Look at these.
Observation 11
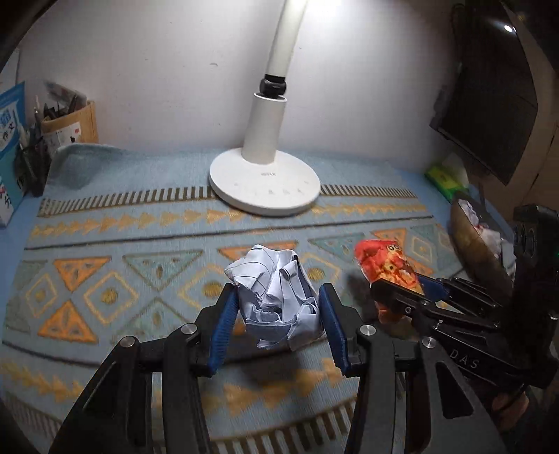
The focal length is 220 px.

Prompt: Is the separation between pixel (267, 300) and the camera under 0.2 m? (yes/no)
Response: yes

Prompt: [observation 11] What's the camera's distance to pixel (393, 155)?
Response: I'd estimate 0.452 m.

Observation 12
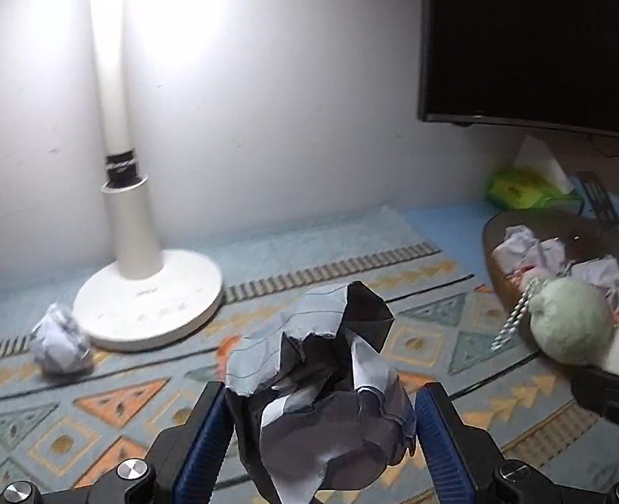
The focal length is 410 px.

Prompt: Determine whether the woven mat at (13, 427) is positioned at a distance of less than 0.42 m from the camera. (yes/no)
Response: yes

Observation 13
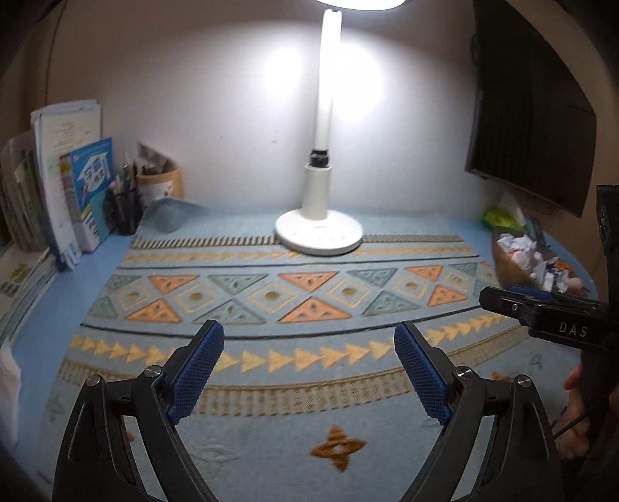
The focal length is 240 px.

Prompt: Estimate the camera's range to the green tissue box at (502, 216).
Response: Roughly 0.499 m from the viewpoint.

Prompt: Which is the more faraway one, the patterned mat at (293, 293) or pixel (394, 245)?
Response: Probably pixel (394, 245).

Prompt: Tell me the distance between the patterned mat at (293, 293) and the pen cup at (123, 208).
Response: I get 0.390 m.

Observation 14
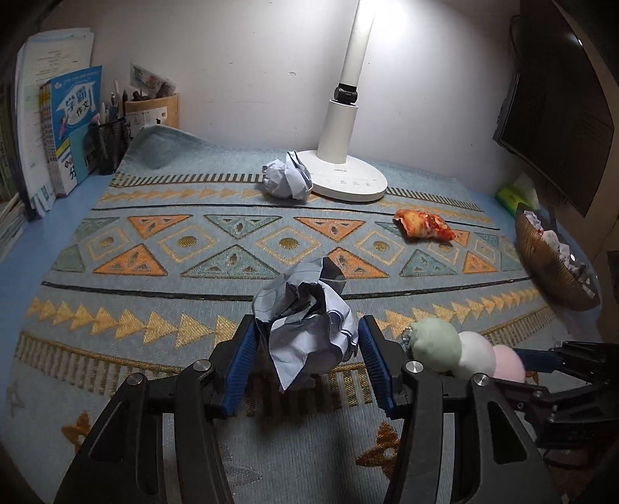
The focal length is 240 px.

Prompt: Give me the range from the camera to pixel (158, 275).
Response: About 0.172 m.

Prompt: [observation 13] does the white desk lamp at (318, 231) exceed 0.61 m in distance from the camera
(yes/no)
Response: no

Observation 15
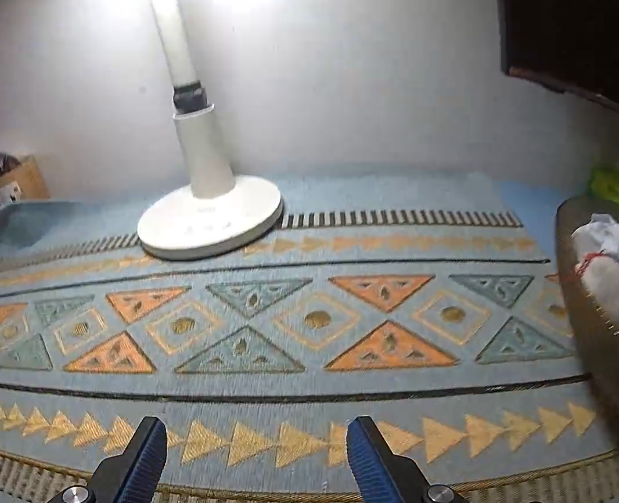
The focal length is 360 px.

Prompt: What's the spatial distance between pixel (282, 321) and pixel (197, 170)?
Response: Around 0.210 m, point to point.

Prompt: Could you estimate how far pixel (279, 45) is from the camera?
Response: Roughly 0.360 m.

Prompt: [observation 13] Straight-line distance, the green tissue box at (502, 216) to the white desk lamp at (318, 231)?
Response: Estimated: 0.551 m.

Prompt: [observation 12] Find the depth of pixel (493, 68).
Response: The depth is 0.407 m.

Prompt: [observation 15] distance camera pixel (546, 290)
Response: 0.259 m, roughly.

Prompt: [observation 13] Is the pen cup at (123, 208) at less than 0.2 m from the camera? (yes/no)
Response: no

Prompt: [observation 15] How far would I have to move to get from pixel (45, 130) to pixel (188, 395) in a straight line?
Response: I get 0.445 m.

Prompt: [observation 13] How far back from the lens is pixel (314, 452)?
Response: Maybe 0.141 m.

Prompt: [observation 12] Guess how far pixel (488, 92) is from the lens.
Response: Approximately 0.418 m.

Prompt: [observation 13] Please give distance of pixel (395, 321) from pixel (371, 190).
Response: I get 0.321 m.

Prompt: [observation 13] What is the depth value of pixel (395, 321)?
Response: 0.264 m, roughly.

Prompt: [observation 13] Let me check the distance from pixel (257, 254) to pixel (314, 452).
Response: 0.285 m

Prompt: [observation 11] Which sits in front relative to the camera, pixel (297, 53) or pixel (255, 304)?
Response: Pixel (255, 304) is nearer.

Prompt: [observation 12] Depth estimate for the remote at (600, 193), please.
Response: About 0.470 m.

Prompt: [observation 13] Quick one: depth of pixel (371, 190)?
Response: It's roughly 0.492 m from the lens.

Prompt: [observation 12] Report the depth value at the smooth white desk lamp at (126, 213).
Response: Maybe 0.363 m.

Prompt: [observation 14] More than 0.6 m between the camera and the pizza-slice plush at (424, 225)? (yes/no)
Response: no

